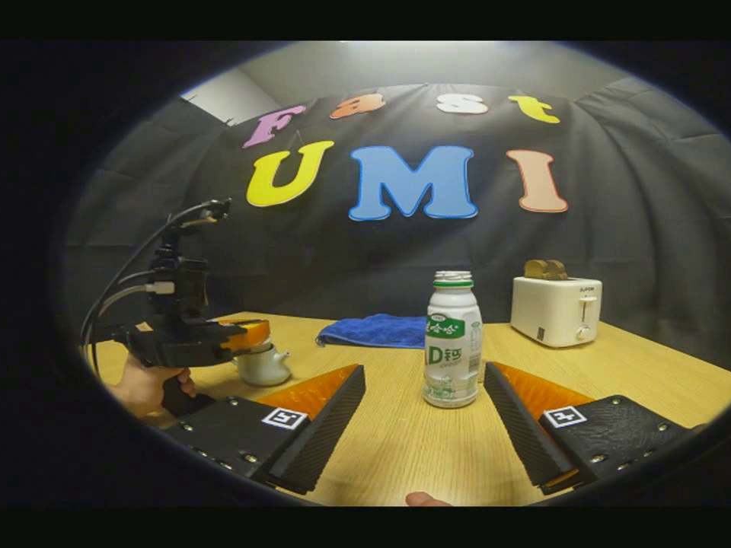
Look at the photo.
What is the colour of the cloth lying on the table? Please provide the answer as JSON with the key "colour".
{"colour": "blue"}
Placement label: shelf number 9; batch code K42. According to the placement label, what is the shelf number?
Shelf number 9
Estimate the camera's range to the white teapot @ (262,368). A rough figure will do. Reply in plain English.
The camera's distance to the white teapot @ (262,368) comes out to 266 mm.
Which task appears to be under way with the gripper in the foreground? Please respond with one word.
Grasping
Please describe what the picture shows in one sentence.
A pair of gripper jaws is positioned around a bottle on a wooden table, with a toaster, a folded cloth, a small teapot and a second hand-held gripper nearby, in front of a dark backdrop bearing large colourful letters.
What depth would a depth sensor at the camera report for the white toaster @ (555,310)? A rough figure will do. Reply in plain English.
Measured from the camera, the white toaster @ (555,310) is 312 mm away.
